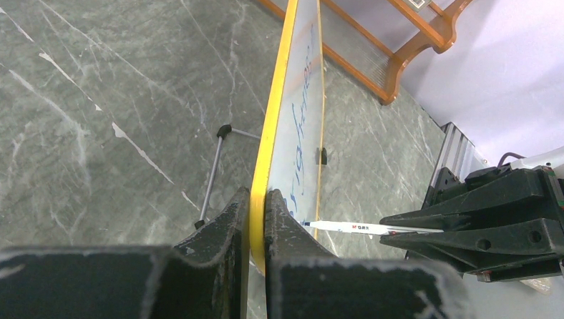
Input: Tell which is farther away: pixel 157,99 or pixel 497,312.
Output: Pixel 497,312.
Input: Which would the camera see as farther away: pixel 154,237 or pixel 273,189?
Output: Pixel 154,237.
Input: Give me the depth of pixel 178,156. (Unit: metres)
Output: 0.373 meters.
